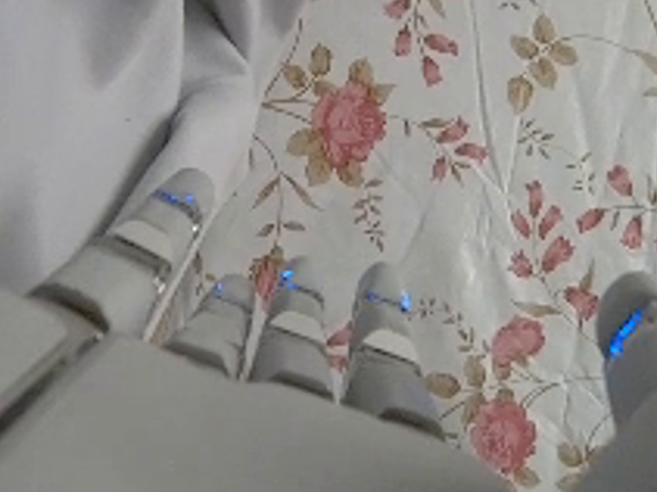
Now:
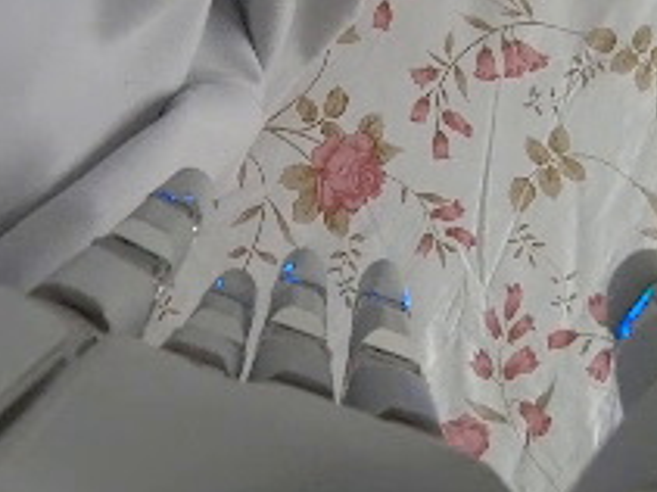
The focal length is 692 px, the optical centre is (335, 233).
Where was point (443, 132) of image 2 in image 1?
[430, 56]
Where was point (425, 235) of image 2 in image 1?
[436, 160]
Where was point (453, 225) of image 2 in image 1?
[461, 143]
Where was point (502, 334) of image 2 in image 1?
[533, 231]
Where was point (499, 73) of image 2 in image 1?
out of view
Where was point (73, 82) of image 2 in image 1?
[84, 137]
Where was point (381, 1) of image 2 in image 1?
out of view
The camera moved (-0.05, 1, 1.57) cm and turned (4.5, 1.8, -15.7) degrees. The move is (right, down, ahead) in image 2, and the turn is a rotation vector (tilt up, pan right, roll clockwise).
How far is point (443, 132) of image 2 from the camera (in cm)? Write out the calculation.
Same point in image 1: (430, 56)
Lens distortion: small, but non-square pixels can throw off triangulation
Estimated depth ~ 52.7 cm
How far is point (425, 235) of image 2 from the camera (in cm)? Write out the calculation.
Same point in image 1: (436, 160)
Lens distortion: small
Without the rotation = (436, 160) rotated by (-4.5, -1.8, 15.7) degrees = (422, 241)
Shift in y = 241 - 235 = 6 px, too small to triangulate
Estimated depth ~ 51.6 cm
